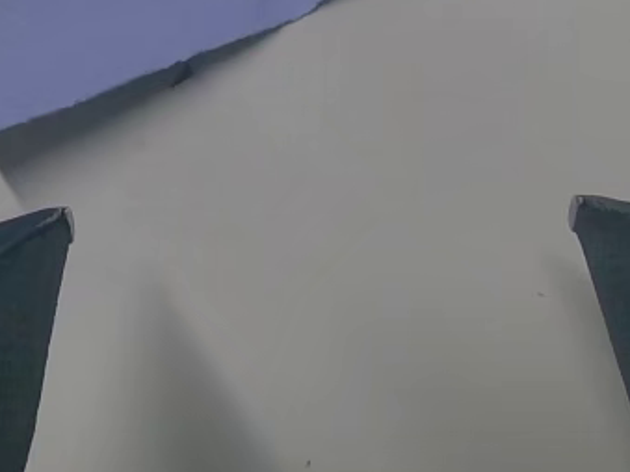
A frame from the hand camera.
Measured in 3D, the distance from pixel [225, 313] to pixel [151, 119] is five centimetres.
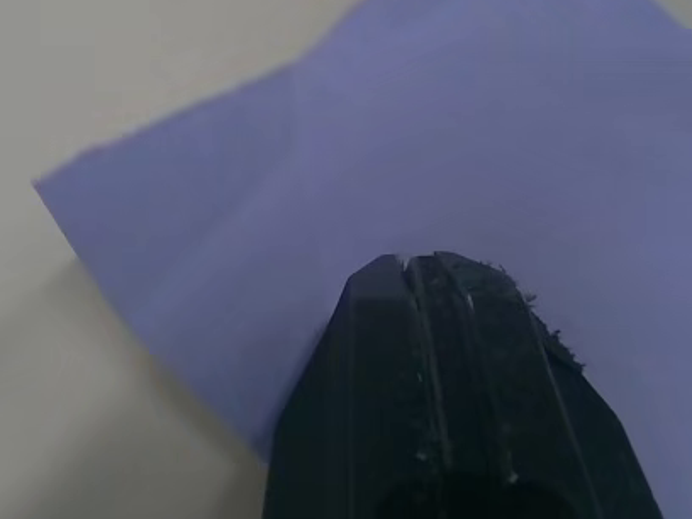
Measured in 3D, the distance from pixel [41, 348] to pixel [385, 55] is eight centimetres.
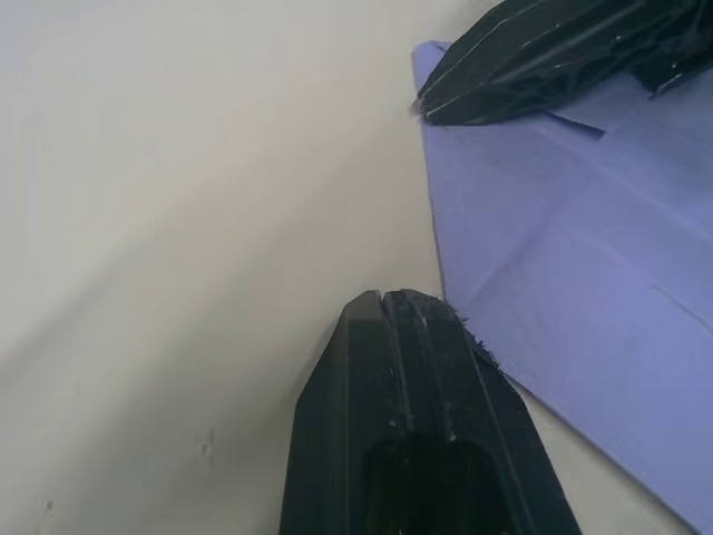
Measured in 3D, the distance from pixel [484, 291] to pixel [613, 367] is three centimetres.
